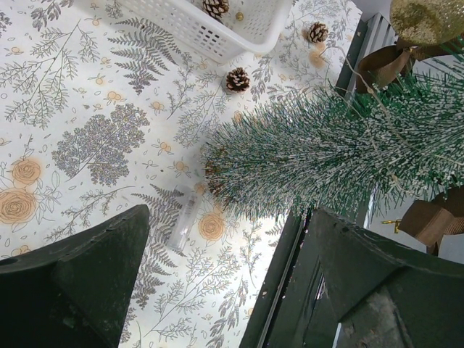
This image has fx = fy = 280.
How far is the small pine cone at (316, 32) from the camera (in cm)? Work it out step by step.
True span ≈ 3.7 cm
Edge pixels: (311, 26), (323, 41)
Apparent span = √((323 − 311)² + (41 − 26)²) = 19 px
Depth = focal length × true span / apparent span = 280 × 3.7 / 19 = 54.5 cm
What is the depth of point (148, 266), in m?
0.362
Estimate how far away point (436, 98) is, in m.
0.148
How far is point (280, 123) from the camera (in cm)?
24.9
